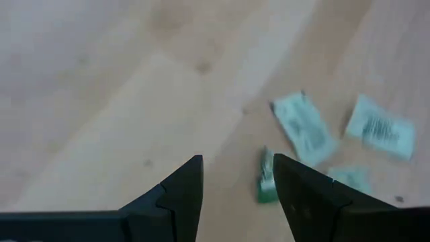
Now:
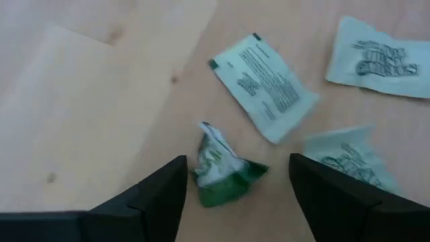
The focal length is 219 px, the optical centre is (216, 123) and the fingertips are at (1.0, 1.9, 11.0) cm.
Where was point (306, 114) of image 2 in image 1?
[330, 153]
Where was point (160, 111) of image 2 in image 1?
[232, 131]
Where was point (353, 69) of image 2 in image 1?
[361, 128]
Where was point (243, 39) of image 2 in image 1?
[295, 94]
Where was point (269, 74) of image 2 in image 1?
[309, 121]
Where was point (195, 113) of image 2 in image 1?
[257, 138]
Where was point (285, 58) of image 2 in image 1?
[320, 112]
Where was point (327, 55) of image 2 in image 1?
[347, 115]
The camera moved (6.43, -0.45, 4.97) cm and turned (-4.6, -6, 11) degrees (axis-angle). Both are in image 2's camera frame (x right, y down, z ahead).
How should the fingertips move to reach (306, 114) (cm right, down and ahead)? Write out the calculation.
Match in image 1: (330, 153)
Lens distortion: small
Corrected for the turn = (330, 153) rotated by (4.6, 6, -11) degrees = (363, 111)
Parallax in x = 363 - 306 = 57 px
Pixels from centre = 363 - 216 = 147 px
Depth = (focal length * move right - pixels from centre * move ahead) / parallax = (219 * 6.43 - 147 * 4.97) / 57 = (1408.17 - 730.59) / 57 = 677.58 / 57 = 11.9 cm
Right of the camera = (x - centre x) * depth / focal length = (306 - 216) * 11.9 / 219 = 4.9 cm
Down from the camera = (y - centre y) * depth / focal length = (114 - 123) * 11.9 / 219 = -0.5 cm
From the fingertips = (right, down, depth) - fingertips = (4.9, -0.5, 11.9) - (1.0, 1.9, 11.0) = (3.9, -2.4, 0.9) cm
Between the fingers? no
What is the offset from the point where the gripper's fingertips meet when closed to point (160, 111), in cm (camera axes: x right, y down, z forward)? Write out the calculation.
Match in image 1: (232, 131)
Lens distortion: small
Corrected for the turn = (232, 131) rotated by (4.6, 6, -11) degrees = (255, 108)
Parallax in x = 255 - 160 = 95 px
Pixels from centre = 255 - 216 = 39 px
Depth = (focal length * move right - pixels from centre * move ahead) / parallax = (219 * 6.43 - 39 * 4.97) / 95 = (1408.17 - 193.83) / 95 = 1214.34 / 95 = 12.8 cm
Right of the camera = (x - centre x) * depth / focal length = (160 - 216) * 12.8 / 219 = -3.3 cm
Down from the camera = (y - centre y) * depth / focal length = (111 - 123) * 12.8 / 219 = -0.7 cm
From the fingertips = (right, down, depth) - fingertips = (-3.3, -0.7, 12.8) - (1.0, 1.9, 11.0) = (-4.3, -2.6, 1.8) cm
Between the fingers? no
